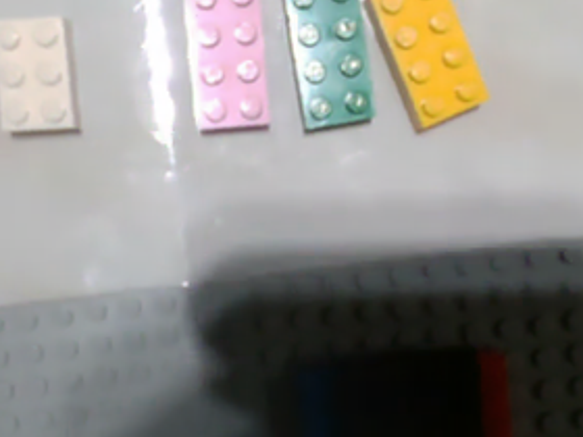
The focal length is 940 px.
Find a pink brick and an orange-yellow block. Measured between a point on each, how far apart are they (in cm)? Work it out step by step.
Pink brick: at (221, 1), depth ≈ 20.7 cm
Orange-yellow block: at (421, 32), depth ≈ 20.7 cm
Gap across the image ≈ 4.4 cm
Depth gap = 20.7 - 20.7 = 0.0 cm
Total distance = √(gap across the image² + depth gap²) = √(4.4² + 0.0²) = 4.4 cm
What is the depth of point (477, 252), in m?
0.220
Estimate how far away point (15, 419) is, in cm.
22.2
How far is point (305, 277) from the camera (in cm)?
22.0
